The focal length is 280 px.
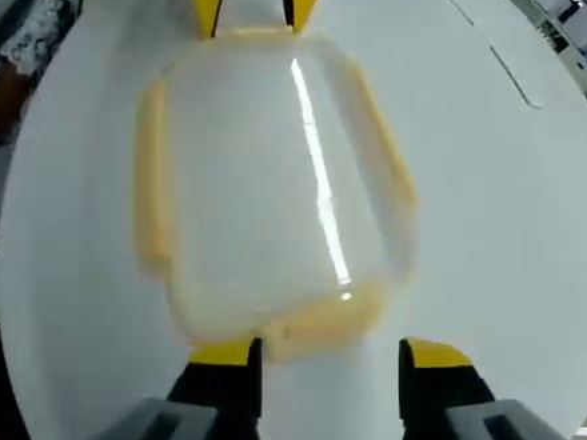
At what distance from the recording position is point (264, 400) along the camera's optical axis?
11.9cm

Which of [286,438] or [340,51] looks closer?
[286,438]

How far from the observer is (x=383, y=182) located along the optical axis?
0.17 metres

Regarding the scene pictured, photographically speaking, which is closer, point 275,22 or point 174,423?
point 174,423

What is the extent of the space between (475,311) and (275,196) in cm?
15.0

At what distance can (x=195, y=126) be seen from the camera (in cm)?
15.8

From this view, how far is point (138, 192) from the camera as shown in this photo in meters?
0.14

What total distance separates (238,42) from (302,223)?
0.16 meters

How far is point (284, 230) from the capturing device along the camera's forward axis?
14.8 cm

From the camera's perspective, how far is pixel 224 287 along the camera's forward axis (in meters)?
0.13

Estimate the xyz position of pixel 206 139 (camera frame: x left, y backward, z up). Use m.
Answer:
(0.053, -0.157, 0.047)

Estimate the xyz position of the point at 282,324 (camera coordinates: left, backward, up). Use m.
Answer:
(0.006, -0.133, -0.052)

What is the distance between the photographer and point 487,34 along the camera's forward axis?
1.051 ft

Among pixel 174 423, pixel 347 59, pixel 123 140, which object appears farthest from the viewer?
pixel 347 59

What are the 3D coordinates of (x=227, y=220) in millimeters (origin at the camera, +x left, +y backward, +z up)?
(35, -145, 0)

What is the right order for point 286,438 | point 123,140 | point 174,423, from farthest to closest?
1. point 123,140
2. point 286,438
3. point 174,423

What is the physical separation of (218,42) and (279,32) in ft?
0.17

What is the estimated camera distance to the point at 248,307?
133 mm

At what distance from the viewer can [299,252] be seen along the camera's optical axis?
146 mm

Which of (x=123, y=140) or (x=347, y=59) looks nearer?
(x=123, y=140)

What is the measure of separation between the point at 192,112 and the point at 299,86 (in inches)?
2.97

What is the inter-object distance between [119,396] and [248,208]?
12.8 cm

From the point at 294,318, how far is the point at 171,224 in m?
0.08
